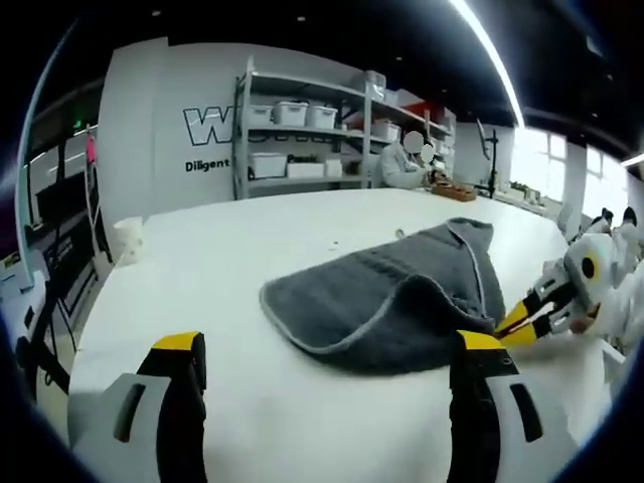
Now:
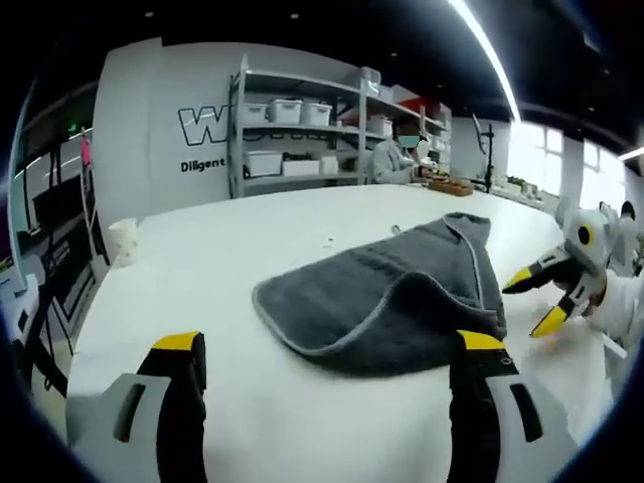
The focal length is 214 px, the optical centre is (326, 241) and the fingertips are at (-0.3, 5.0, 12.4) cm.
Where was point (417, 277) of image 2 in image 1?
[420, 280]
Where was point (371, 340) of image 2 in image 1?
[377, 338]
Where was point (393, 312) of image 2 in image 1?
[397, 313]
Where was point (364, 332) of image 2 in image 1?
[369, 332]
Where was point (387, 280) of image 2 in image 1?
[391, 282]
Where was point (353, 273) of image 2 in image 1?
[358, 275]
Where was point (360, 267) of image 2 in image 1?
[365, 269]
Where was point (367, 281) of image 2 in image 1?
[372, 283]
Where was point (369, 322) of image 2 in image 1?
[374, 322]
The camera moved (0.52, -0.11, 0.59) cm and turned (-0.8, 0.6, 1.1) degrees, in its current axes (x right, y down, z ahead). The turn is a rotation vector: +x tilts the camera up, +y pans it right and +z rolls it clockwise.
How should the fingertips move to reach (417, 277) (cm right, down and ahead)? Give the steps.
In image 1: (420, 280)
Lens distortion: small
Without the rotation = (420, 280) rotated by (0.8, -0.6, -1.1) degrees = (418, 275)
Shift in y = 275 - 277 = -2 px, too small to triangulate
Depth ≈ 20.7 cm
Right of the camera ≈ 9.5 cm
Down from the camera ≈ 3.7 cm
From the fingertips = (right, down, depth) - fingertips = (9.5, 3.7, 20.7) - (-0.3, 5.0, 12.4) = (9.8, -1.3, 8.3) cm
Between the fingers? no
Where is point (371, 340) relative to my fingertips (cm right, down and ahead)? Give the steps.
In image 1: (377, 338)
Lens distortion: small
Without the rotation = (377, 338) rotated by (0.8, -0.6, -1.1) degrees = (376, 333)
Shift in y = 333 - 340 = -7 px, too small to triangulate
Depth ≈ 18.1 cm
Right of the camera ≈ 4.2 cm
Down from the camera ≈ 9.2 cm
From the fingertips = (right, down, depth) - fingertips = (4.2, 9.2, 18.1) - (-0.3, 5.0, 12.4) = (4.5, 4.2, 5.7) cm
Between the fingers? no
